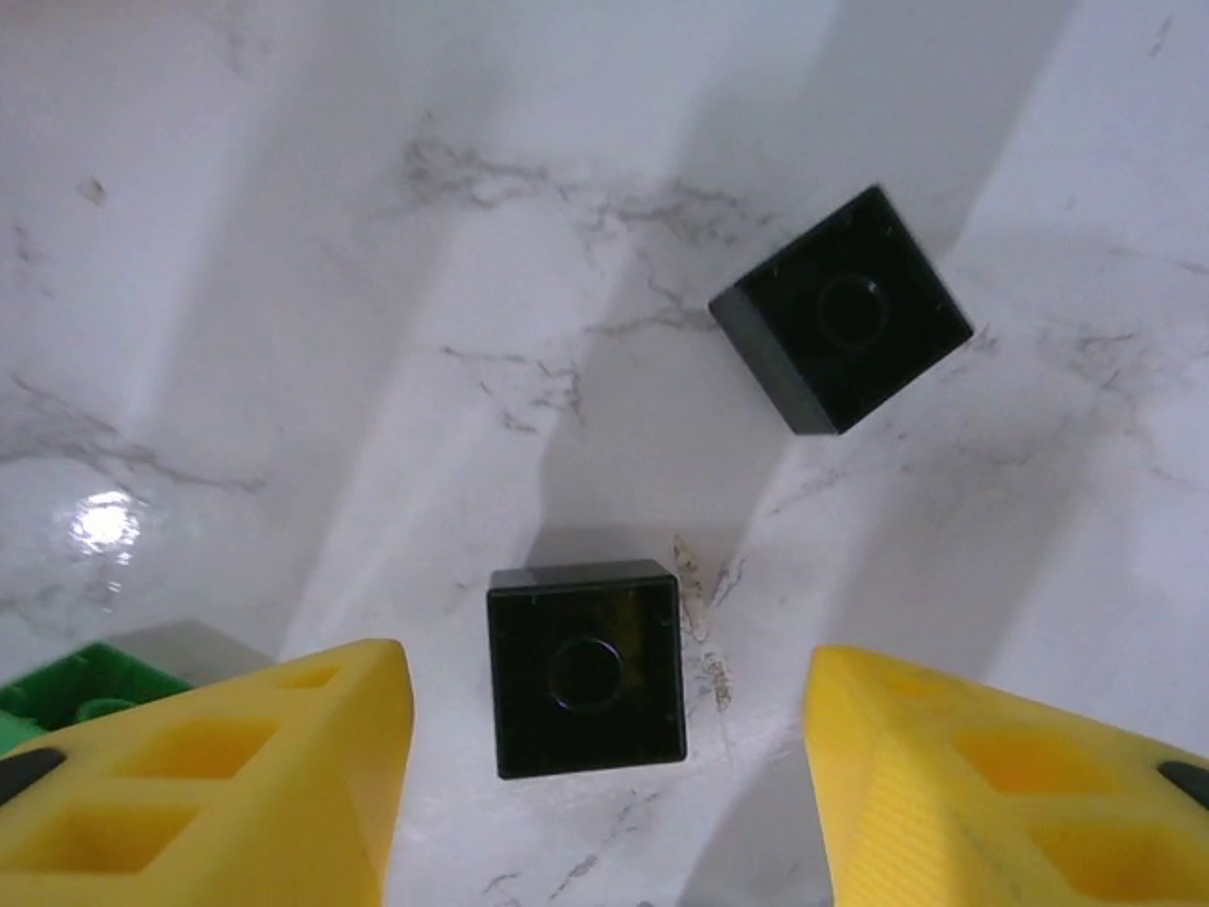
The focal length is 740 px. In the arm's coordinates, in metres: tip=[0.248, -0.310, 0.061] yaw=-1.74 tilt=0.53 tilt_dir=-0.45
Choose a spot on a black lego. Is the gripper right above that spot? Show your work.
Black lego: at (584, 667)
Where the gripper would land: (583, 628)
Offset right in the image ≈ 0.000 m
Offset up in the image ≈ -0.006 m
Image right, in the arm's axes = (cos(yaw), sin(yaw)) = (cos(-1.74), sin(-1.74)) = (-0.168, -0.986)
Image up, in the arm's axes = (-sin(yaw), cos(yaw)) = (0.986, -0.168)
Move = offset right · image right + offset up · image up = 0.000 · (-0.168, -0.986) + (-0.006) · (0.986, -0.168) = (-0.006, 0.001) m
Goal = tip + move = (0.248, -0.310) + (-0.006, 0.001) = (0.242, -0.309) m
Distance to move = √((-0.006)² + 0.001²) = 0.006 m
Lined up (within 0.02 m)? 0.006 < 0.02, so yes
